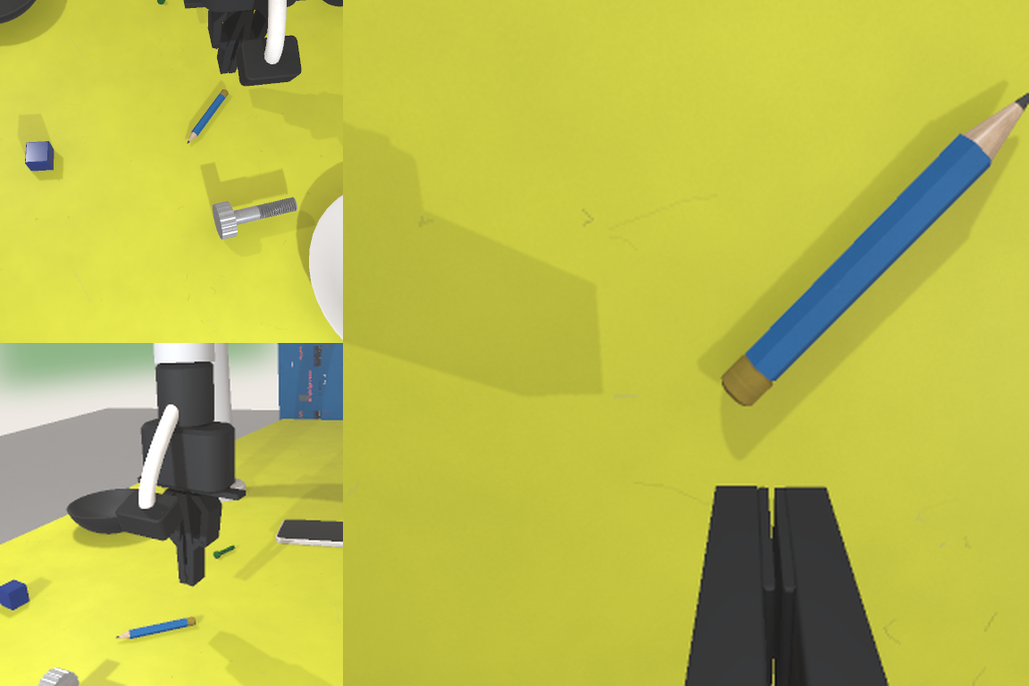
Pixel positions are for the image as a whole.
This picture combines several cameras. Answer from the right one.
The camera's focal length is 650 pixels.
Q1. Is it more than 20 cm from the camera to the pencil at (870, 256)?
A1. no

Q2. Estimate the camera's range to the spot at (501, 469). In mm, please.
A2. 157 mm

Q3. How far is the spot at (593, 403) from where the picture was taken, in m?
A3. 0.15 m

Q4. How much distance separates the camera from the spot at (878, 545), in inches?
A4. 6 in

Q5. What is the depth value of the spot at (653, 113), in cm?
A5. 13 cm

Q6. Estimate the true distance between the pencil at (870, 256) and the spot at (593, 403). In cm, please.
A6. 7 cm

